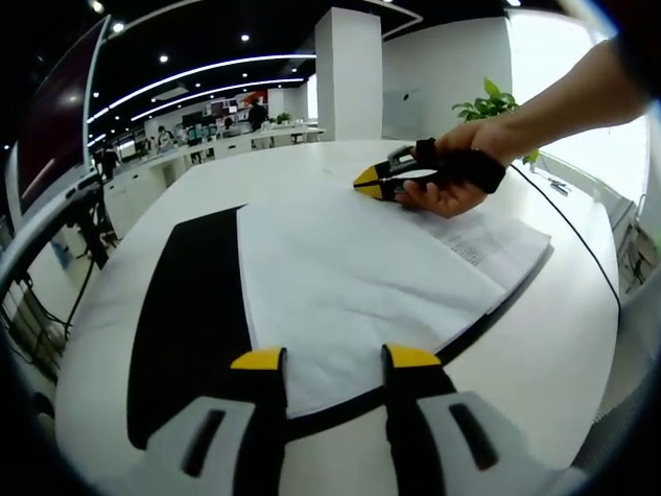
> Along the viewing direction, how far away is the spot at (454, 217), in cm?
Around 24.6 cm.
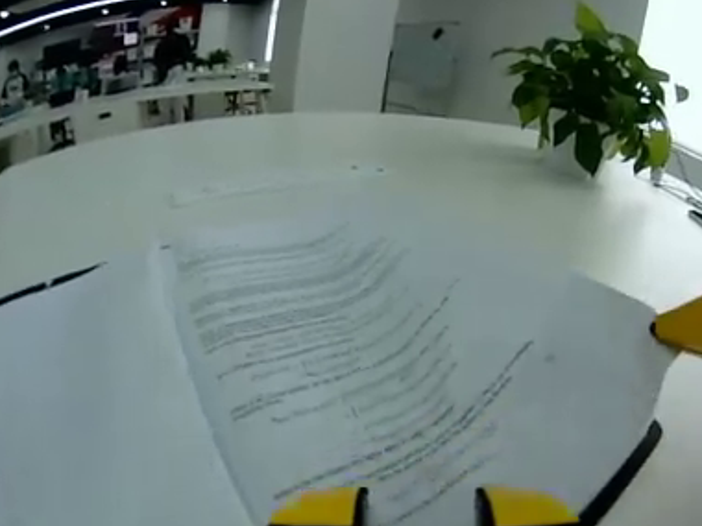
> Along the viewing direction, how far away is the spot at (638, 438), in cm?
Around 14.2 cm.
